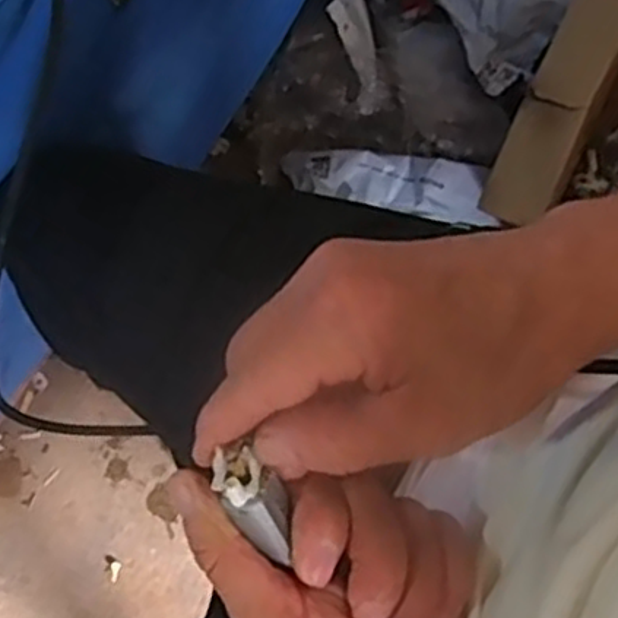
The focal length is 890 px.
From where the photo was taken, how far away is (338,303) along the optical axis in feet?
0.850

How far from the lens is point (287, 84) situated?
3.403 ft

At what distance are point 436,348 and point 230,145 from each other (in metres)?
0.851

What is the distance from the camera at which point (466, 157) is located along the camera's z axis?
3.434ft

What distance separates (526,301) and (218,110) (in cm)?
55.1

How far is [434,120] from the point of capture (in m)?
1.024

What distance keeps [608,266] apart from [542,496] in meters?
0.093

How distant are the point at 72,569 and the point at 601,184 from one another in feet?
2.317

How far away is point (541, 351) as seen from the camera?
0.901 feet

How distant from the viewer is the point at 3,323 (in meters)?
0.725

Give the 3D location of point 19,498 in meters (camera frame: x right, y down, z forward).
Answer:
(-0.309, 0.201, 0.937)

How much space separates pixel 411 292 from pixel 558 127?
0.672 meters

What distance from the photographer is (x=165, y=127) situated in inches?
28.67

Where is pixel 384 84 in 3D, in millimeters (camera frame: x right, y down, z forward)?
(86, -260, 1022)

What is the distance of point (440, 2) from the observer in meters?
0.984

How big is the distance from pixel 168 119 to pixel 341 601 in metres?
0.507

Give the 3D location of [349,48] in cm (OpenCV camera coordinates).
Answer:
(4.4, -29.1, 98.1)

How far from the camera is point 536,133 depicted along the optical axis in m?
0.888
